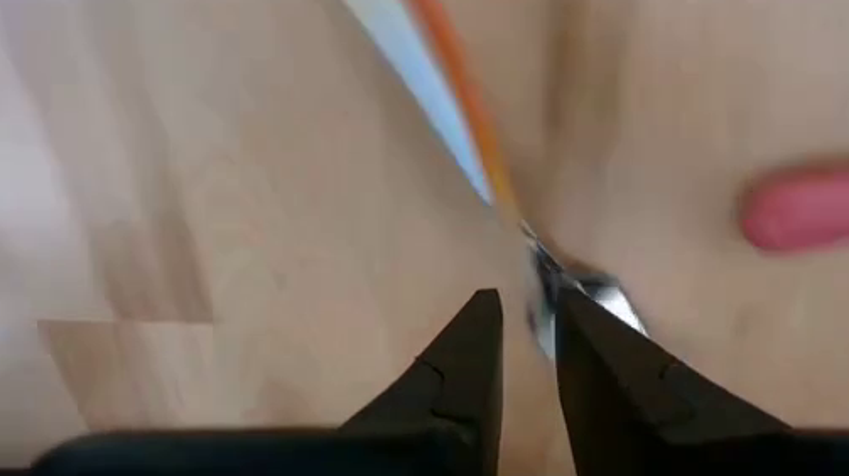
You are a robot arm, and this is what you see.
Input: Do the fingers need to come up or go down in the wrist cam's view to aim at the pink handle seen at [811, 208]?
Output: up
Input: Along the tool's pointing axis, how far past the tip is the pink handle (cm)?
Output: ~1.6 cm
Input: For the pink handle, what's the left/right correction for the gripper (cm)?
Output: right: 6.0 cm
